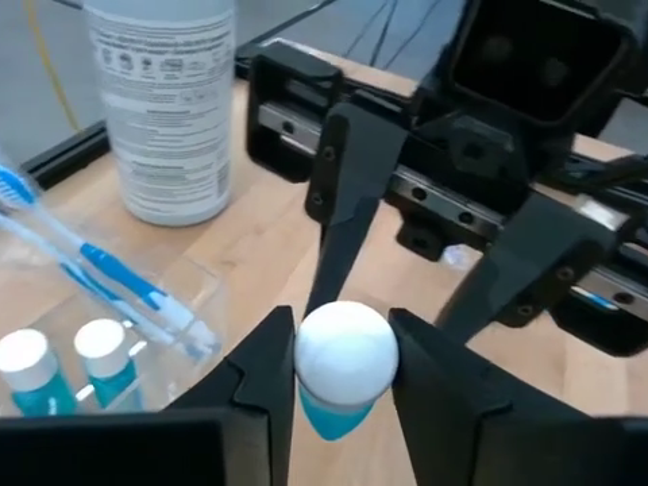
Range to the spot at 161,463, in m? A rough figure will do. About 0.04 m.
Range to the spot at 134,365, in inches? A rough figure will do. 9 in, roughly.
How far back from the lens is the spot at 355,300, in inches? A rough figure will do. I'd estimate 15 in.
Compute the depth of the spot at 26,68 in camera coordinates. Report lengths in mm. It's about 2238 mm away.
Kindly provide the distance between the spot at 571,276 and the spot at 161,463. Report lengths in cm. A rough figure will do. I get 15 cm.
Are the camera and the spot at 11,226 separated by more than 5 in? yes
